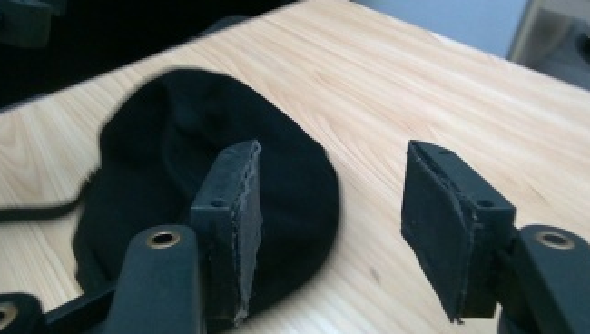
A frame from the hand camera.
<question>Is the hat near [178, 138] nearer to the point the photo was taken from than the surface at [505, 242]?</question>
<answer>no</answer>
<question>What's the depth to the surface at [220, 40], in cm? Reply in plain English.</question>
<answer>Relative to the camera, the surface at [220, 40] sits at a depth of 49.4 cm.</answer>
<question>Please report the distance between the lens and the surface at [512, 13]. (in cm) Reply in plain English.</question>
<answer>The estimated depth of the surface at [512, 13] from the camera is 123.1 cm.</answer>
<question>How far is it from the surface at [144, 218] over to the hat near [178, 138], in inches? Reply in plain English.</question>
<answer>The distance of the surface at [144, 218] from the hat near [178, 138] is about 2.1 in.</answer>
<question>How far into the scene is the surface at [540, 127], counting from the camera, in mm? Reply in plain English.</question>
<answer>The camera is separated from the surface at [540, 127] by 363 mm.</answer>
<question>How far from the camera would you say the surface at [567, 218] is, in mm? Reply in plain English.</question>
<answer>The z-distance from the camera to the surface at [567, 218] is 288 mm.</answer>
